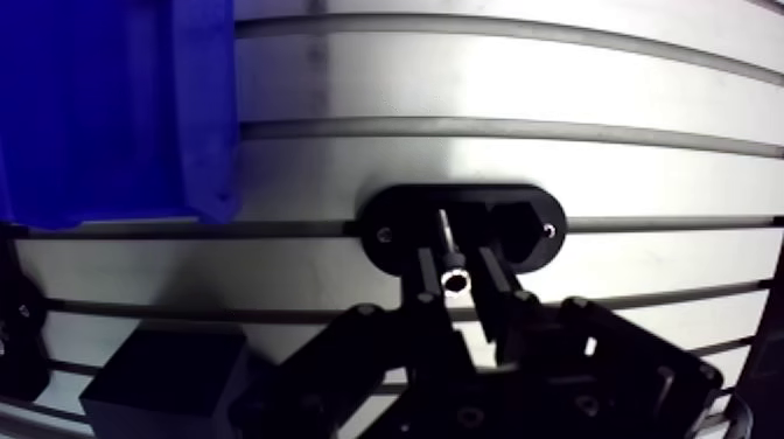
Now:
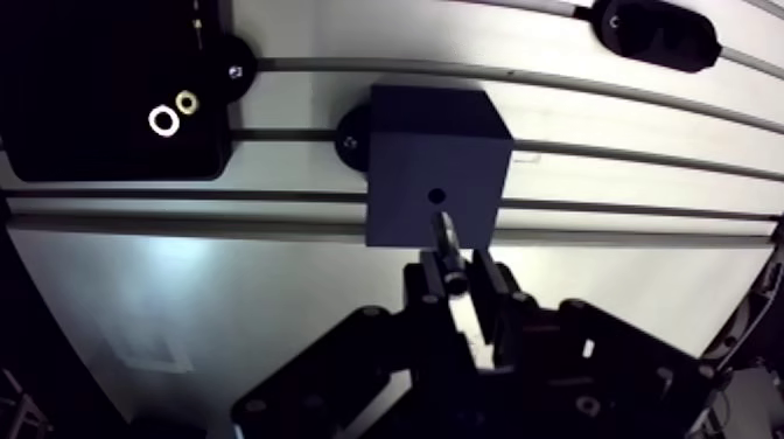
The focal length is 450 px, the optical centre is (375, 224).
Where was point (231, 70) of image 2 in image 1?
[20, 308]
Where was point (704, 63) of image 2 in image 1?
[528, 262]
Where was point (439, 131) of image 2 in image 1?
[141, 400]
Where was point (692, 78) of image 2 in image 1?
[543, 271]
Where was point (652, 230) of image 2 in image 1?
out of view
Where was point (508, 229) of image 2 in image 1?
out of view
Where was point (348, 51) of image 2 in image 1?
[108, 297]
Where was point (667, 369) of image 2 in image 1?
on the gripper
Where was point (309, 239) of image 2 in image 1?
out of view
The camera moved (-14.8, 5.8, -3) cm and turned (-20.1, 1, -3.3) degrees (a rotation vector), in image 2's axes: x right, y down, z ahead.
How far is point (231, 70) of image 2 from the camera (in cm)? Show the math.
Same point in image 1: (20, 308)
Lens distortion: too large to triangulate
Depth by eye: about 25.1 cm
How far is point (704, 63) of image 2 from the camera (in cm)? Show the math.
Same point in image 1: (528, 262)
Lens distortion: too large to triangulate
Depth by eye: about 22.0 cm
